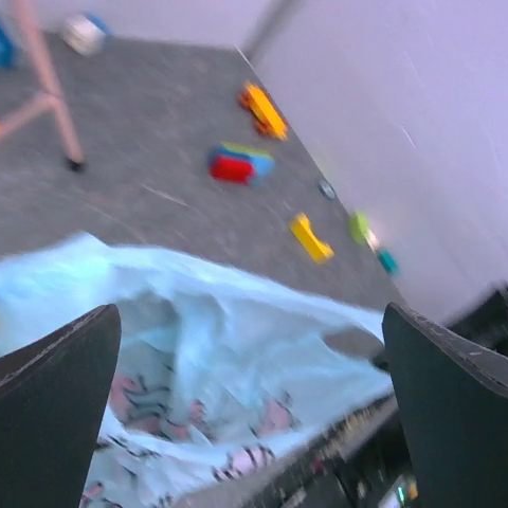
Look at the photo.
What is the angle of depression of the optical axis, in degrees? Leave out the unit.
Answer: 44
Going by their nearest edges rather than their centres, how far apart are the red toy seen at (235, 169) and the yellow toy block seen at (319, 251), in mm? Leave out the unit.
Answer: 100
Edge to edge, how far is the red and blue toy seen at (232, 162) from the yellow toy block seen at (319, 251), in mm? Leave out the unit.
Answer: 88
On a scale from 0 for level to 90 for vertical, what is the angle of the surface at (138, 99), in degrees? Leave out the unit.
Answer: 0
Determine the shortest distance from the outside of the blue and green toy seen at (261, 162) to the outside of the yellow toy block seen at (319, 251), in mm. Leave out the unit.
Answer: 88
